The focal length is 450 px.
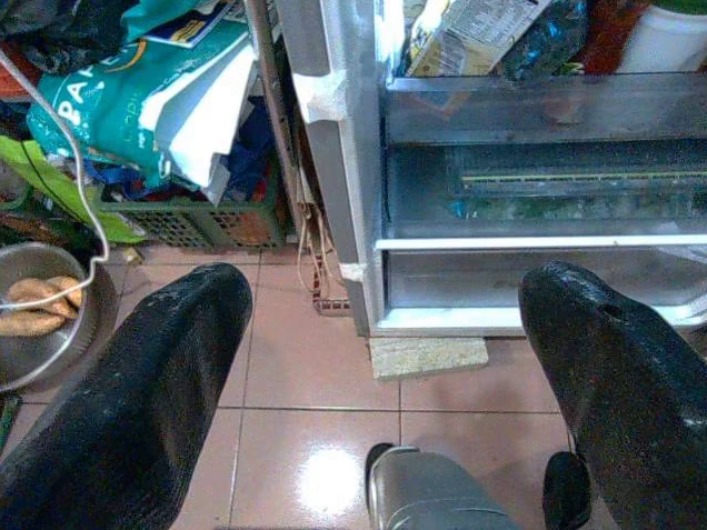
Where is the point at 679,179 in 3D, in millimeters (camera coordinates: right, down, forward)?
(365, -96, 493)

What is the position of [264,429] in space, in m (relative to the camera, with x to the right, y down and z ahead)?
(-0.157, 0.288, 0.784)

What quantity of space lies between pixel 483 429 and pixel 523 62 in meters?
0.59

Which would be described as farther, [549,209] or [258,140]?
[258,140]

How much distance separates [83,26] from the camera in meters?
0.45

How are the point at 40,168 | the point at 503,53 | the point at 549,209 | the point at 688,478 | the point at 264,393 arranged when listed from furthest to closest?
the point at 264,393
the point at 40,168
the point at 549,209
the point at 503,53
the point at 688,478

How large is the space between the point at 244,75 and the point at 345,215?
0.20 m

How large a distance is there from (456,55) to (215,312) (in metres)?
0.40

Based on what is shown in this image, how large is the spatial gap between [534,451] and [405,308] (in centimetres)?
32.3

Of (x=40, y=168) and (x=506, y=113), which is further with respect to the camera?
(x=40, y=168)

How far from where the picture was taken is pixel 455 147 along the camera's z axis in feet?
1.72

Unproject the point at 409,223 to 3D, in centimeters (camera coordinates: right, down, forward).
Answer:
(6.3, -4.6, 50.2)

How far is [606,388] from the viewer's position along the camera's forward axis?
0.230 feet

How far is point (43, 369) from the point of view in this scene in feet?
2.52

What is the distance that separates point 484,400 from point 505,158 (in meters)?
0.45

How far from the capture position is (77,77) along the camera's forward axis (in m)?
0.48

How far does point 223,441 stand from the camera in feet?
2.56

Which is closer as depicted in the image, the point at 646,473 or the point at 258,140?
the point at 646,473

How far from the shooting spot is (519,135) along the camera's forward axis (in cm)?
49.0

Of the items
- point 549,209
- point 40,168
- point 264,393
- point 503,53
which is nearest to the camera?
point 503,53

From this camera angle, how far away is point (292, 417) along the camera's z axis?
790mm

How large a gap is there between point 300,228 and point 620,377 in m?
0.73

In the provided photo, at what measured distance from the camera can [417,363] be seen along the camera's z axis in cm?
76.2
